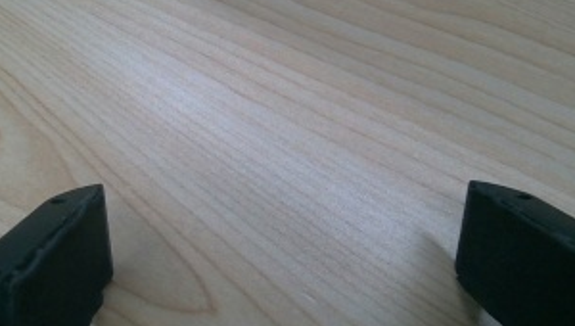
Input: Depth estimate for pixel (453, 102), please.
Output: 13.3 centimeters, roughly.
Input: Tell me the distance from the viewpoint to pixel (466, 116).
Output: Looks like 13.1 centimeters.
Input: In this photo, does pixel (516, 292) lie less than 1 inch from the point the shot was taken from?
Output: no
